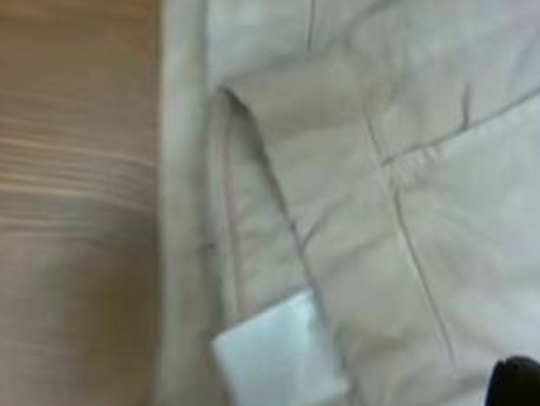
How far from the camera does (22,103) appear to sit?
0.854 ft

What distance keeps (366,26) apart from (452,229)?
78 mm

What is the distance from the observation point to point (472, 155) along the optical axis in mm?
215

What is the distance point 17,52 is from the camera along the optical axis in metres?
0.261

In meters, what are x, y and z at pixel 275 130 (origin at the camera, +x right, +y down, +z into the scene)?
(0.001, -0.025, 0.201)

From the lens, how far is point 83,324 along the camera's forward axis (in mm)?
261

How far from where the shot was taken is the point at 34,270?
0.845ft

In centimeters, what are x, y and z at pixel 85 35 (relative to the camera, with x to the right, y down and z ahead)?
(-8.9, -8.0, 26.8)

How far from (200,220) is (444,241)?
0.109m

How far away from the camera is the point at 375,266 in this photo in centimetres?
21.1

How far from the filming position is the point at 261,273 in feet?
0.702

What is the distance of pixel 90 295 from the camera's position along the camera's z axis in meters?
0.262

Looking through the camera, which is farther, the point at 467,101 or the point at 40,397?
the point at 40,397

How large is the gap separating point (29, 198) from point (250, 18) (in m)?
0.132

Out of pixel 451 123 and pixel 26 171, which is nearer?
pixel 451 123

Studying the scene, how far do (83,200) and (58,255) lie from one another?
28mm

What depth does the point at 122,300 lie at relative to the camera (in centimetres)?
26.5

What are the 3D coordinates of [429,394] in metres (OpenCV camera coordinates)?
(0.053, 0.064, 0.203)

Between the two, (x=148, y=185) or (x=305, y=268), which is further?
(x=148, y=185)

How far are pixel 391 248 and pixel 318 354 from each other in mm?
45

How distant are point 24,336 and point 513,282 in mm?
203
